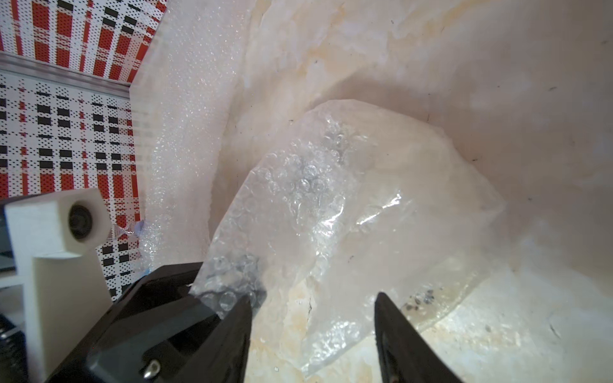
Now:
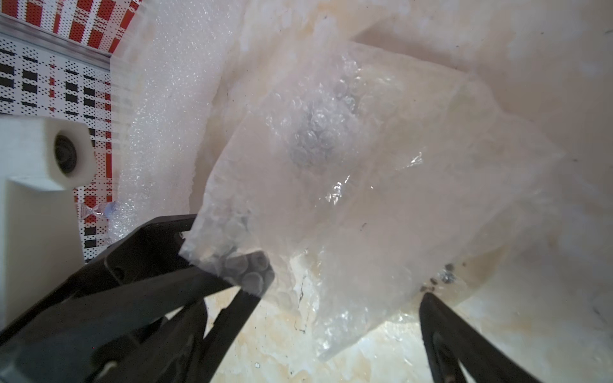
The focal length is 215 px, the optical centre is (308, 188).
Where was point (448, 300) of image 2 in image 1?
[430, 317]
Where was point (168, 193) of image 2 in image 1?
[189, 215]
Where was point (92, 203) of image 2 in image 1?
[123, 222]
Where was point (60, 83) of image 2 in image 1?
[88, 115]
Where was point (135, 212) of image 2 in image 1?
[162, 231]
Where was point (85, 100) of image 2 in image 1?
[110, 128]
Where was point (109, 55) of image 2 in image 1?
[128, 84]
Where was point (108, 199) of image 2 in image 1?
[137, 217]
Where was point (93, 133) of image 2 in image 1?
[119, 158]
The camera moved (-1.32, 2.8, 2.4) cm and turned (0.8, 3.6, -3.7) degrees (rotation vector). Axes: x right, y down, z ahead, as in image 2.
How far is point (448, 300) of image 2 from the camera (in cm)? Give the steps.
In image 1: (430, 317)
Lens distortion: small, but non-square pixels can throw off triangulation
Estimated depth ≈ 12.4 cm
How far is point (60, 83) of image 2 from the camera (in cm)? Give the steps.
In image 1: (88, 115)
Lens distortion: small, but non-square pixels can throw off triangulation
Estimated depth ≈ 57.0 cm
